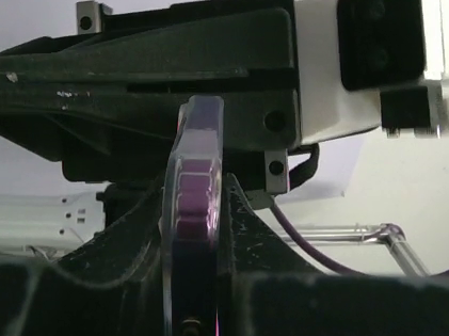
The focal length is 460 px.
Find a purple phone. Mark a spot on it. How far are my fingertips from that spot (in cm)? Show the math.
Where the fingertips would meet: at (201, 178), depth: about 14.9 cm
Purple phone: at (192, 195), depth: about 8.5 cm
Ahead = object depth - fingertip depth = 8.5 - 14.9 = -6.4 cm
Right of the fingertips: about 0.1 cm
Down from the fingertips: about -0.4 cm
Total distance = sqrt(ahead^2 + right^2 + down^2) = sqrt((-6.4)^2 + 0.1^2 + (-0.4)^2) = 6.4 cm
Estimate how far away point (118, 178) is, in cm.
19.5
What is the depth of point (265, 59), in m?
0.168
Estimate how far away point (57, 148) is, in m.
0.190
